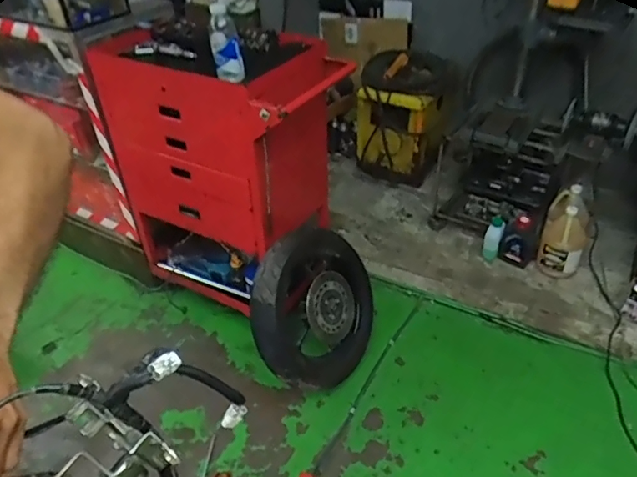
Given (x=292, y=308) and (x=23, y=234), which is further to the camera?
(x=292, y=308)

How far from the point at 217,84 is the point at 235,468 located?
1.084 metres

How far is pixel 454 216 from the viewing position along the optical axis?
211.7 cm

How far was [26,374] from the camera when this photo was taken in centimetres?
174.7

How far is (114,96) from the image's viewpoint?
152.4 centimetres

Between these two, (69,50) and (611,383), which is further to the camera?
(611,383)

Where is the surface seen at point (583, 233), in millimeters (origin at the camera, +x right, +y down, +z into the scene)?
(946, -16, 1847)

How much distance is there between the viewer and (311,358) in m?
1.603

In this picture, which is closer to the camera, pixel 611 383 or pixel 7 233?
pixel 7 233

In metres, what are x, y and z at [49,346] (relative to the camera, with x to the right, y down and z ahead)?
(-0.974, 0.392, 1.871)

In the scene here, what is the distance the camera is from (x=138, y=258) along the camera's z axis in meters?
1.960

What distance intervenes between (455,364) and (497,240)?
0.491m

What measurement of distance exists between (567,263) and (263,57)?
1.323m

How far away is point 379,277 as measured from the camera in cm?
203.4

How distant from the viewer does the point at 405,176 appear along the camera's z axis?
224.4 centimetres

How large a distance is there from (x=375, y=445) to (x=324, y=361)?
11.44 inches

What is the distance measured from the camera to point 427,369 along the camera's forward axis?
5.750 ft

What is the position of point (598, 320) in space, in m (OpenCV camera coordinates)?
(0.998, 0.293, 1.844)

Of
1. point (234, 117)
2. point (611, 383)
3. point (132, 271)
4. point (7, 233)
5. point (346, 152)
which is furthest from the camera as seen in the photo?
point (346, 152)

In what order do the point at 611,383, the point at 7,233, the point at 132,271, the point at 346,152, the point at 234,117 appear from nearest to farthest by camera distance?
the point at 7,233, the point at 234,117, the point at 611,383, the point at 132,271, the point at 346,152

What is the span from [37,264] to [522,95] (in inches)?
58.25

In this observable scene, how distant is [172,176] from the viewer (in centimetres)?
157.5

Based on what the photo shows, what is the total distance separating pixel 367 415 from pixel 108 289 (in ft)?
3.668
